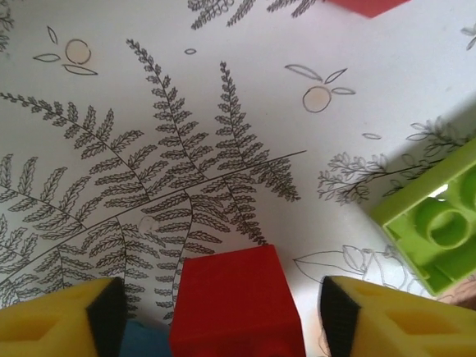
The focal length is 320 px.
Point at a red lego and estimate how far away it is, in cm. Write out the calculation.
Position in the image: (238, 322)
Edges: (176, 308), (295, 308)
Apparent size = 295 - 176 = 119 px
Real size ≈ 3.1 cm
Depth = focal length × real size / apparent size = 320 × 3.1 / 119 = 8.3 cm
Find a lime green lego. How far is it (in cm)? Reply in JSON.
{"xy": [429, 218], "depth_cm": 9.5}
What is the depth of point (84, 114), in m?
0.099
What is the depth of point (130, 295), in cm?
11.5
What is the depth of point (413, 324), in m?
0.071
